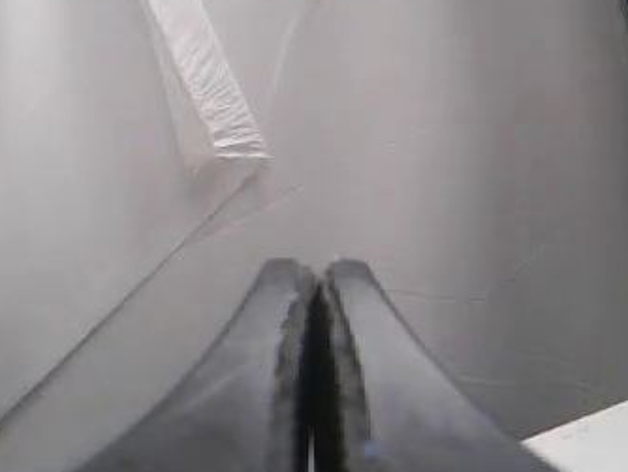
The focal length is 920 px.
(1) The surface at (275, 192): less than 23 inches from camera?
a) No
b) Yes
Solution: a) No
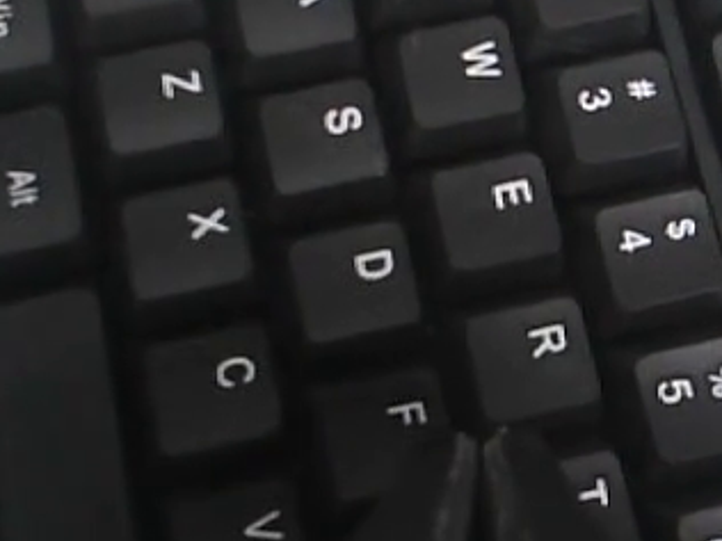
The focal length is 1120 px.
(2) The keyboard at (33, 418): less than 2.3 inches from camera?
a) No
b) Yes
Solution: a) No
